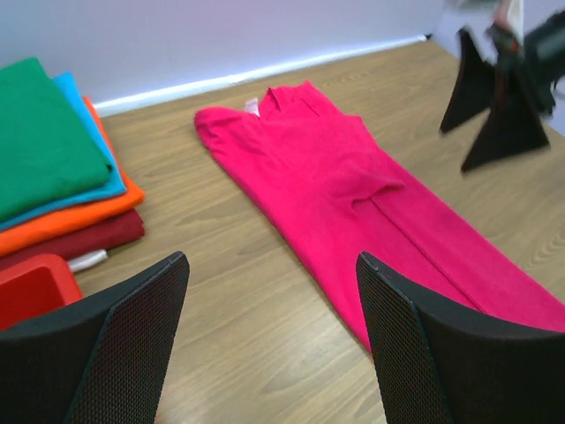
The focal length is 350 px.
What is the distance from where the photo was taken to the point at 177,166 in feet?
1.610

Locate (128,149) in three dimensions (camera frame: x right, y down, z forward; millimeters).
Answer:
(-226, -96, 496)

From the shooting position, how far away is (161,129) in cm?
52.8

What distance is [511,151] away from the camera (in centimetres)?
34.0

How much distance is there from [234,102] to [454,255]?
16.59 inches

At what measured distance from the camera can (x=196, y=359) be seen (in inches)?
13.78

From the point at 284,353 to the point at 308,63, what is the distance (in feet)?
1.845

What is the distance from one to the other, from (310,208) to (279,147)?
121 mm

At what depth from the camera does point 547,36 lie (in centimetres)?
30.8

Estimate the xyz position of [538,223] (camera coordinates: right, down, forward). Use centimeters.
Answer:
(39.5, 1.1, 53.2)

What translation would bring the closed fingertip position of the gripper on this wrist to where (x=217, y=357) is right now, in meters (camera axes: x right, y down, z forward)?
(-0.063, 0.126, 0.205)

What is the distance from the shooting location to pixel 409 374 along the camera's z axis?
89 millimetres

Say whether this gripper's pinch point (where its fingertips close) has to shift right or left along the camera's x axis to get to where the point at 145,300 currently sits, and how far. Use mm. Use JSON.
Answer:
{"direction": "left", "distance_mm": 36}

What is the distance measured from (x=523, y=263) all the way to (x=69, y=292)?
1.812 feet

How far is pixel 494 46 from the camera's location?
1.044ft

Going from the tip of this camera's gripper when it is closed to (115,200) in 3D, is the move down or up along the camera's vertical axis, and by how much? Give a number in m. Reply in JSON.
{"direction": "up", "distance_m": 0.036}

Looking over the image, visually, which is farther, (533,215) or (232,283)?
(533,215)

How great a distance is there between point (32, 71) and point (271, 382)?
0.445 m

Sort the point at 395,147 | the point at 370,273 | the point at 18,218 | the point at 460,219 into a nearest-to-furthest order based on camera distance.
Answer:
the point at 370,273 < the point at 18,218 < the point at 460,219 < the point at 395,147

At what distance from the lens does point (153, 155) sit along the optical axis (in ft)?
1.625

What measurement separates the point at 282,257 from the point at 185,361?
0.528 feet

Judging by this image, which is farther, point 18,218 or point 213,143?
point 213,143

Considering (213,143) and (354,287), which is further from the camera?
(213,143)

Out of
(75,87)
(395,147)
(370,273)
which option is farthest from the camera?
(395,147)

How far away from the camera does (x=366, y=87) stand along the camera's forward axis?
0.675m

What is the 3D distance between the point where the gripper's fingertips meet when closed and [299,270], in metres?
0.281

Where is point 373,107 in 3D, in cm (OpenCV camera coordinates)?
(16.6, -20.3, 64.1)
